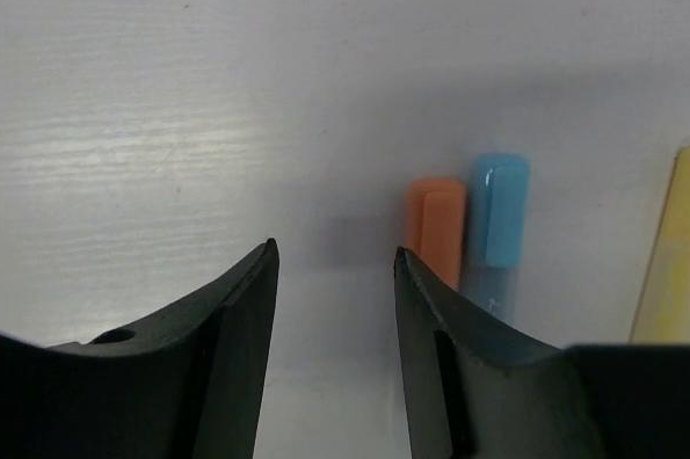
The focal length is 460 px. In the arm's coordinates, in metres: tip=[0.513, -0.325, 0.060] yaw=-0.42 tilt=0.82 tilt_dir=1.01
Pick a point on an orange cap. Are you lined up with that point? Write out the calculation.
Orange cap: at (437, 225)
Where the gripper would land if it went straight down: (327, 237)
Offset right in the picture: about 0.043 m
Offset up in the picture: about 0.007 m
Picture right, in the arm's axes = (cos(yaw), sin(yaw)) = (cos(-0.42), sin(-0.42)) = (0.913, -0.408)
Picture up, in the arm's axes = (-sin(yaw), cos(yaw)) = (0.408, 0.913)
Move = offset right * picture right + offset up * picture up = 0.043 * (0.913, -0.408) + 0.007 * (0.408, 0.913) = (0.042, -0.011) m
Target = tip + move = (0.513, -0.325) + (0.042, -0.011) = (0.555, -0.336) m
Distance to move = sqrt(0.042^2 + (-0.011)^2) = 0.043 m
Lined up (within 0.02 m)? 0.043 >= 0.02, so no
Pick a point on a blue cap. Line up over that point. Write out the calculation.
Blue cap: at (499, 221)
Where the gripper would land if it went straight down: (327, 237)
Offset right in the picture: about 0.068 m
Offset up in the picture: about 0.008 m
Picture right, in the arm's axes = (cos(yaw), sin(yaw)) = (cos(-0.42), sin(-0.42)) = (0.913, -0.408)
Picture up, in the arm's axes = (-sin(yaw), cos(yaw)) = (0.408, 0.913)
Move = offset right * picture right + offset up * picture up = 0.068 * (0.913, -0.408) + 0.008 * (0.408, 0.913) = (0.065, -0.020) m
Target = tip + move = (0.513, -0.325) + (0.065, -0.020) = (0.578, -0.345) m
Distance to move = sqrt(0.065^2 + (-0.020)^2) = 0.068 m
Lined up already (within 0.02 m)? 0.068 >= 0.02, so no
